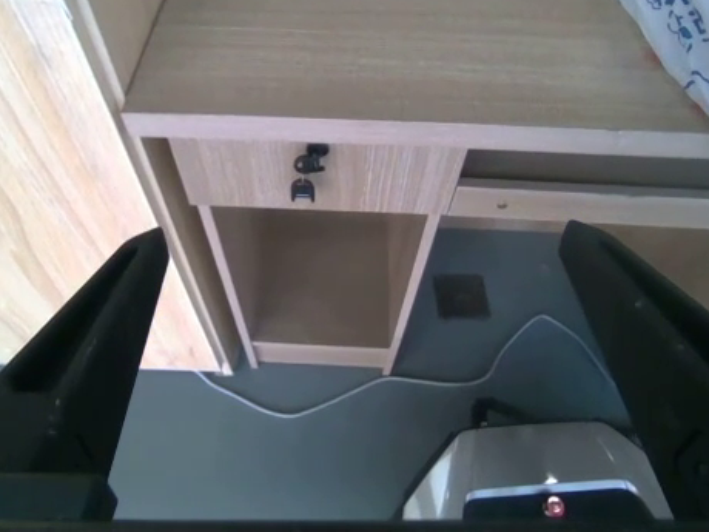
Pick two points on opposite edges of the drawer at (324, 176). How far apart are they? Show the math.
True span ≈ 26.9 cm
Opposite edges: (181, 172), (457, 181)
Span in the image = √((457 - 181)² + (181 - 172)²) = 276 px
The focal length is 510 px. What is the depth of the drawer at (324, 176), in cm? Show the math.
Depth = focal length · true span / span in the image = 510 · 26.9 / 276 = 49.7 cm
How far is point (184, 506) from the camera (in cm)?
87.0
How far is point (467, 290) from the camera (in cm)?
107.3
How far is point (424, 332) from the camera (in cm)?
102.7
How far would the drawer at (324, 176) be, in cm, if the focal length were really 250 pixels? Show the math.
Depth = focal length · true span / span in the image = 250 · 26.9 / 276 = 24.4 cm
